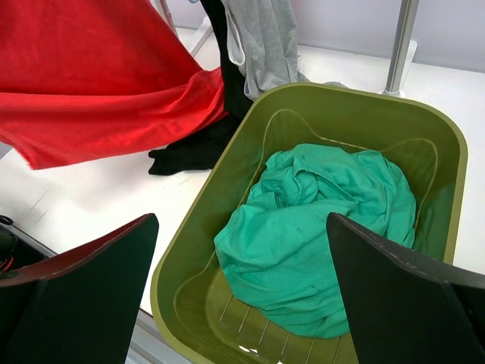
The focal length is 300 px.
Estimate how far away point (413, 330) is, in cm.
7.4
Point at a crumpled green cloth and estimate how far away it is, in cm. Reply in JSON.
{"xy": [318, 220], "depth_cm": 37.7}
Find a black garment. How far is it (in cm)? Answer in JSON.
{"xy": [190, 152], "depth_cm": 60.2}
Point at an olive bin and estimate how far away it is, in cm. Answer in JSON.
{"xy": [250, 129], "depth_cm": 43.5}
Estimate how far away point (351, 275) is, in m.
0.118
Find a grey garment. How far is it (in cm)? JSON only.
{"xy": [261, 39], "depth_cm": 51.2}
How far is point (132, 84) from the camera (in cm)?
49.3
